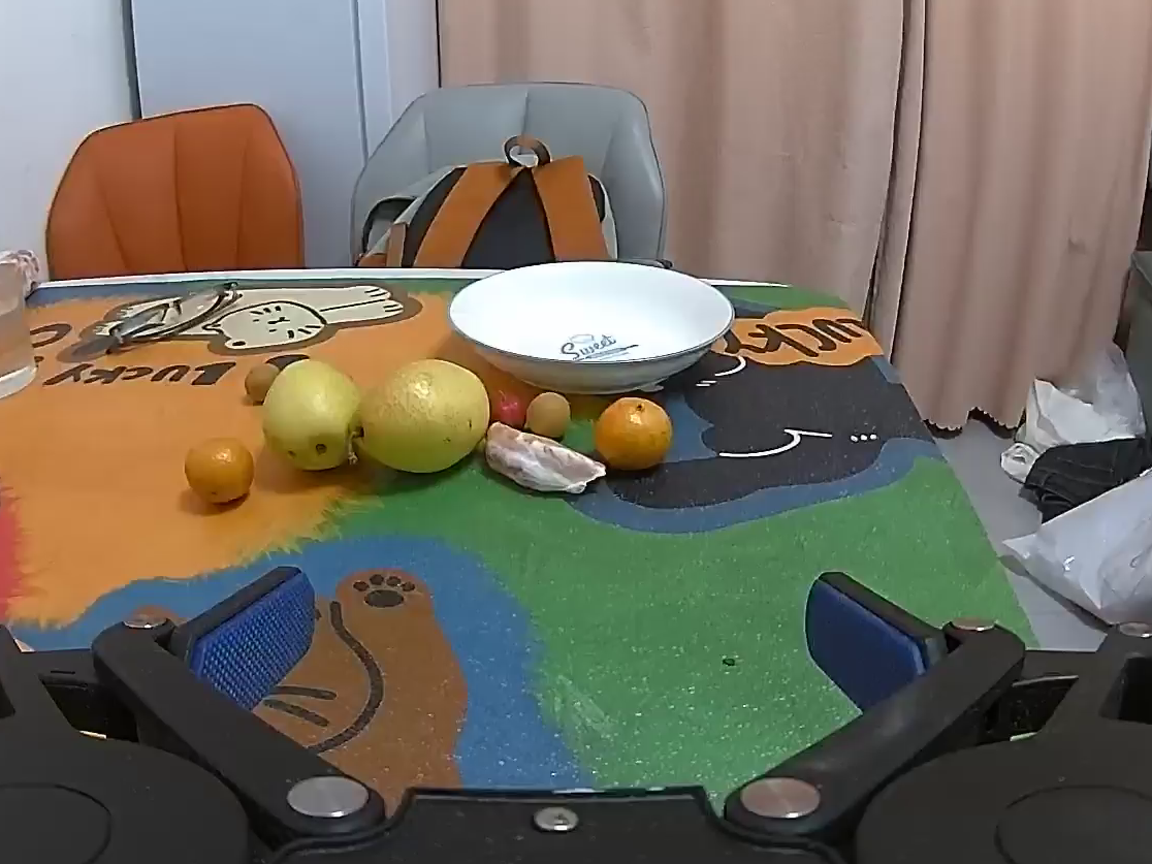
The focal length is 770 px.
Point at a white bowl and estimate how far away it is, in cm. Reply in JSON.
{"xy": [565, 326], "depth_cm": 59.9}
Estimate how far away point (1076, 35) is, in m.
1.42
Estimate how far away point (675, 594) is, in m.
0.34
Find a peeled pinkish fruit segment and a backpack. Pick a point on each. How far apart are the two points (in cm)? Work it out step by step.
Peeled pinkish fruit segment: at (542, 466), depth ≈ 40.6 cm
Backpack: at (484, 214), depth ≈ 100.9 cm
Gap in the image plane ≈ 28.7 cm
Depth gap = 100.9 − 40.6 = 60.3 cm
Straight-line distance = √(gap in the image plane² + depth gap²) = √(28.7² + 60.3²) = 66.8 cm
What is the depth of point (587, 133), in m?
1.07
